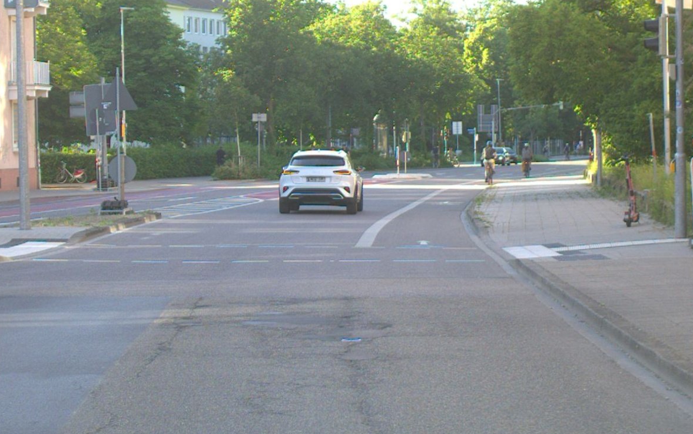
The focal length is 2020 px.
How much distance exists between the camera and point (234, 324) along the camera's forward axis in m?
17.6

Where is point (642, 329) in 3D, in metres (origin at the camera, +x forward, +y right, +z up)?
(15.75, 2.29, -0.87)

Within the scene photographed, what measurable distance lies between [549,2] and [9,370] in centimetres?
3971

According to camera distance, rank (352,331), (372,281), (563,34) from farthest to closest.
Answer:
(563,34)
(372,281)
(352,331)

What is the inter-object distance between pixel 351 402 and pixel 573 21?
4098cm

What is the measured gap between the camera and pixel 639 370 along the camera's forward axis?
46.9ft

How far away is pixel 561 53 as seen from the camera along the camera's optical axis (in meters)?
52.9

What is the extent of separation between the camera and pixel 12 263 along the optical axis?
83.8ft

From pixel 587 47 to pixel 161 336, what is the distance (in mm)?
37215

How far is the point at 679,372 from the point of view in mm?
13706

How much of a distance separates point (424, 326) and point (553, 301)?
2.87 m

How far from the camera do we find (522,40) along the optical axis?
52.4 m

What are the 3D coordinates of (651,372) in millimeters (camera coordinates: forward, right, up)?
(14256, 2136, -1079)

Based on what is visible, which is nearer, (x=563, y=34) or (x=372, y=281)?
(x=372, y=281)

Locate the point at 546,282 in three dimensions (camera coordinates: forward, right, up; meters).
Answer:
(22.53, 2.21, -0.72)

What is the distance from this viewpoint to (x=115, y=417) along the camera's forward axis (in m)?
11.4

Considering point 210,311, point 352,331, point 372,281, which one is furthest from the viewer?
point 372,281

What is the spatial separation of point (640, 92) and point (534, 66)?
9.42 ft

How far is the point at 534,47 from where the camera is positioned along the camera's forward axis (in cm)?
5239

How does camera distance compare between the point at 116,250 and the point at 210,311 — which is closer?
the point at 210,311

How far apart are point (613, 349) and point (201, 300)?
5666 millimetres

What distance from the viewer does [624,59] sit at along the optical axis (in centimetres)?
5279

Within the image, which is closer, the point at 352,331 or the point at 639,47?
the point at 352,331
